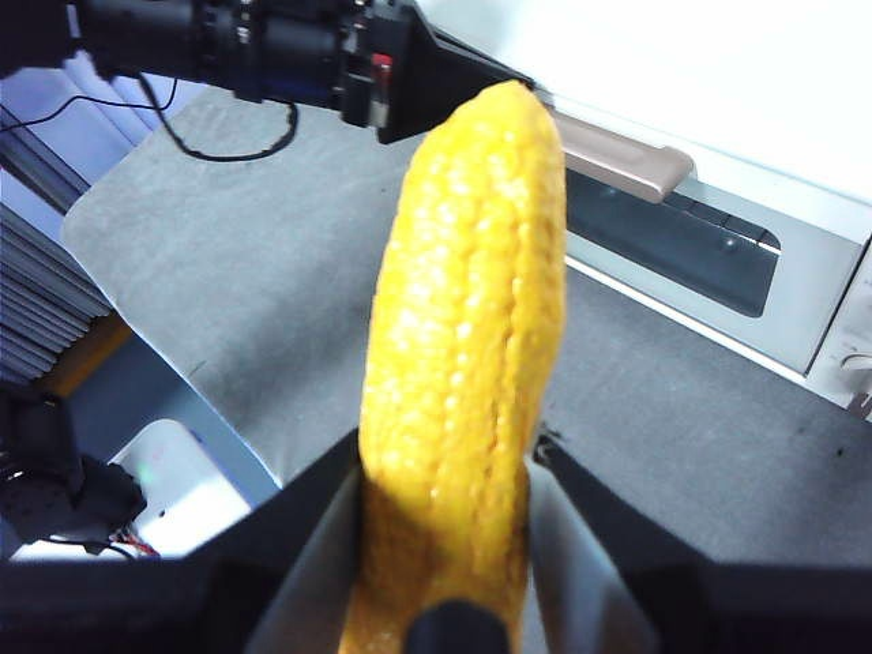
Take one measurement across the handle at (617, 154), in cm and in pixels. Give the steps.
Physical size ≈ 2.5 cm
Edge pixels: (608, 184), (623, 136)
Size in pixels = sqrt((623 - 608)^2 + (184 - 136)^2) = 50 px
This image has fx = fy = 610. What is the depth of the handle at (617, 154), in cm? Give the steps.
Depth = focal length * physical size / size in pixels = 610 * 2.5 / 50 = 30.5 cm
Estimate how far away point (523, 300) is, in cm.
10.1
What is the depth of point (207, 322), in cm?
57.9
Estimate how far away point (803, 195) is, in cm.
26.3
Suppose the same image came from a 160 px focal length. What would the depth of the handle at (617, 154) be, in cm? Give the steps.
Depth = focal length * physical size / size in pixels = 160 * 2.5 / 50 = 8.0 cm
